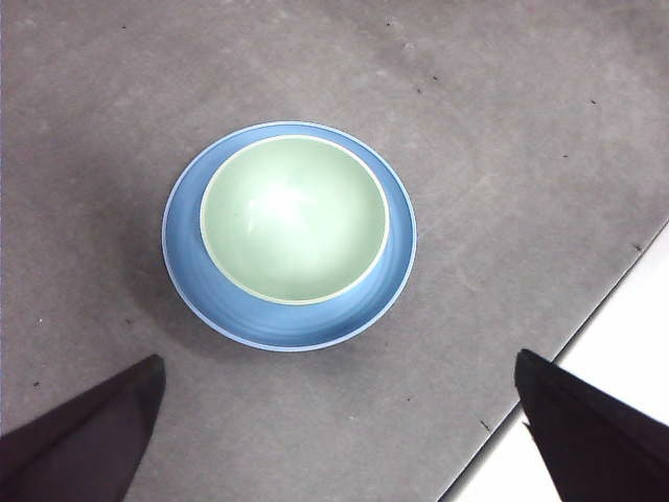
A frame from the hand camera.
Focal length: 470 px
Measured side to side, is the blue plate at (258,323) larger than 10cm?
yes
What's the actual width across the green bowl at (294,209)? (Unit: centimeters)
14.0
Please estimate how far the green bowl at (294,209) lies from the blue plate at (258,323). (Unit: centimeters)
10.2
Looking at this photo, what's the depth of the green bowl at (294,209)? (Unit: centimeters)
40.4
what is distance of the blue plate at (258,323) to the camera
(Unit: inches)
14.3
